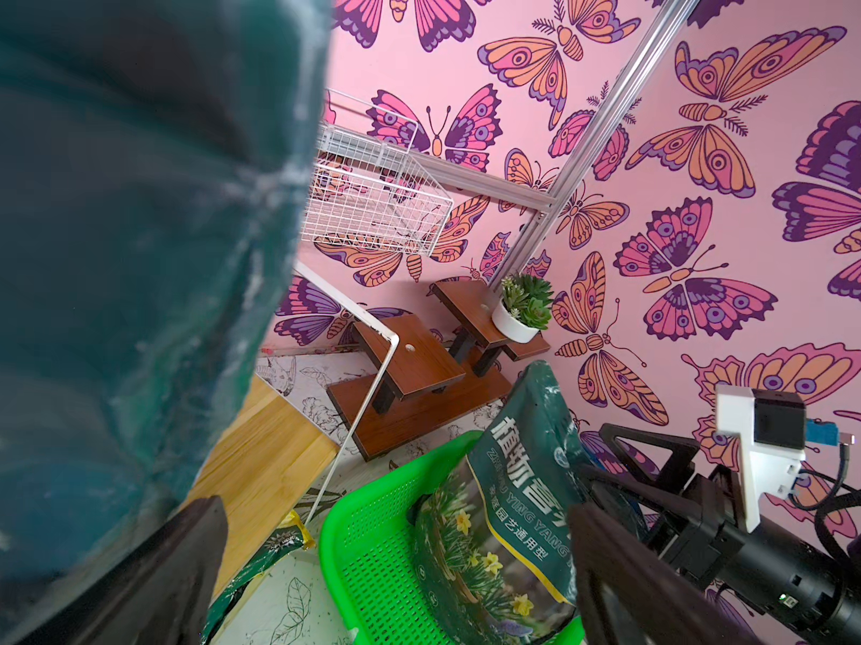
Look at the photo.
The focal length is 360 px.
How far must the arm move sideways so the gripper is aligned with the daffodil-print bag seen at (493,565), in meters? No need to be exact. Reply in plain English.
The lateral move that lines the hand up with the daffodil-print bag seen at (493,565) is 0.11 m to the right.
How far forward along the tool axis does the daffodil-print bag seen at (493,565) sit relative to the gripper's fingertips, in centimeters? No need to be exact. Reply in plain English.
Only counting the approach direction, the daffodil-print bag seen at (493,565) is forward of the fingertip plane by 17 cm.
